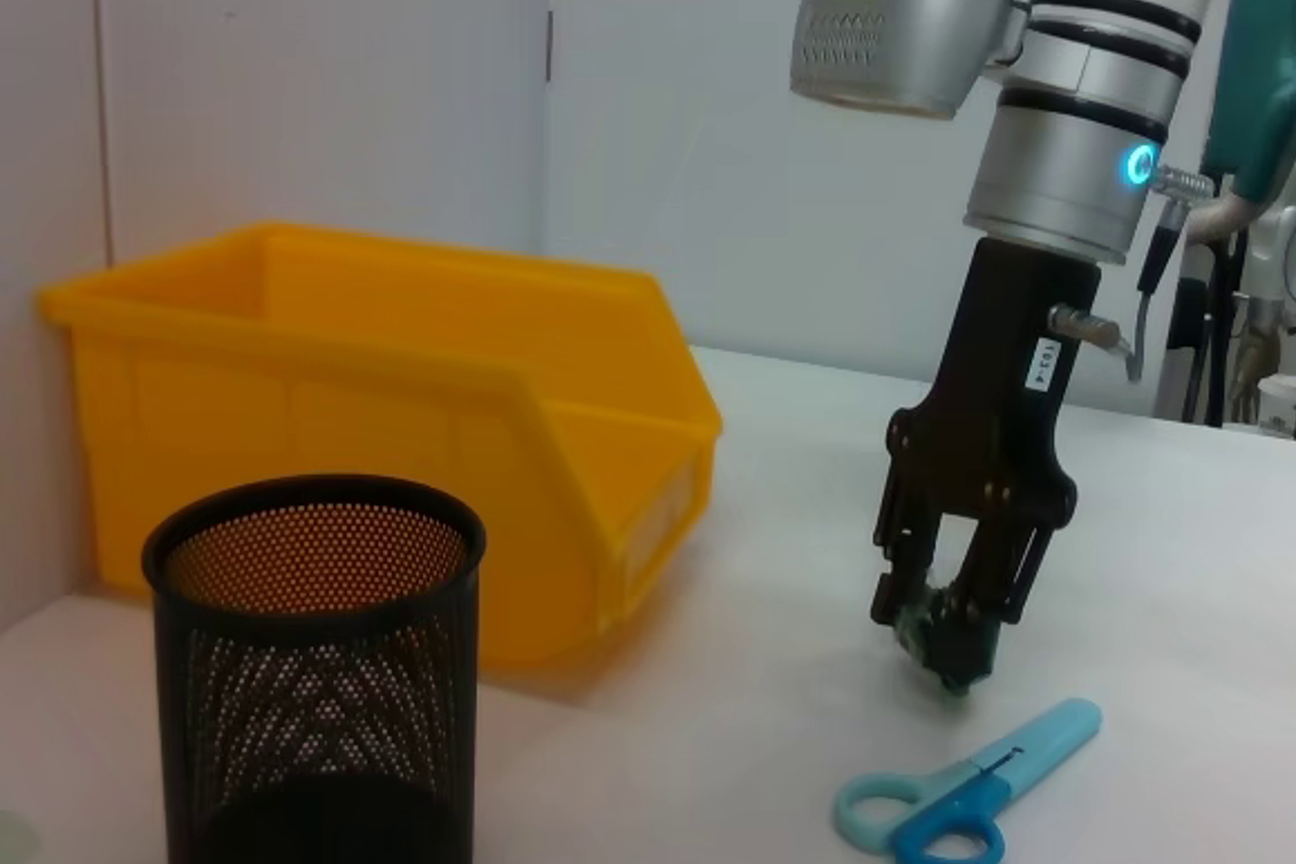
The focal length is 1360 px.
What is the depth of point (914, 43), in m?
0.401
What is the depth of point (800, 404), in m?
0.791
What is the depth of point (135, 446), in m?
0.496
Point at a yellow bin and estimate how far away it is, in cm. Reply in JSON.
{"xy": [529, 388], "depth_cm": 43.7}
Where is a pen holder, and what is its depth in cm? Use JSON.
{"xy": [381, 719], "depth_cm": 32.8}
